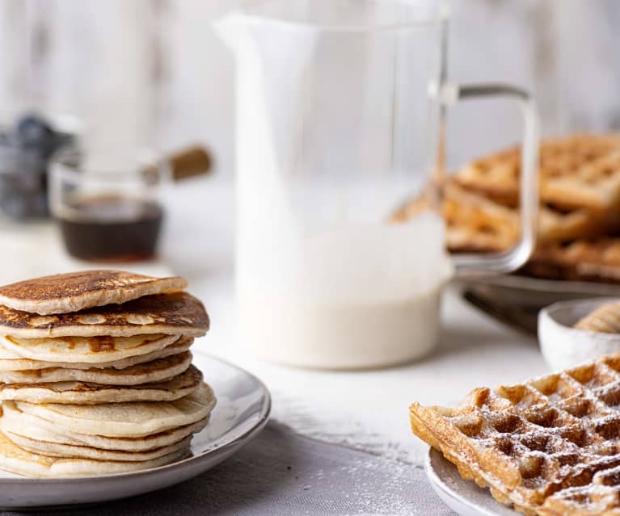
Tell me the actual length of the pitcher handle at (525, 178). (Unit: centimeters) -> ~9.8 centimeters
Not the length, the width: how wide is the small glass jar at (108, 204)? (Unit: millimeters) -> ~67 millimeters
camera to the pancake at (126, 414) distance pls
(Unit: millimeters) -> ~629 millimeters
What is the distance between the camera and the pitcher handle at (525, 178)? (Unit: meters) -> ~0.833 meters
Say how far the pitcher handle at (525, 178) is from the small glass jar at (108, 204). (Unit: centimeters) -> ~26.8 centimeters
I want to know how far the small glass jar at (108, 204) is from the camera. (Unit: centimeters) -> ~96.0 centimeters
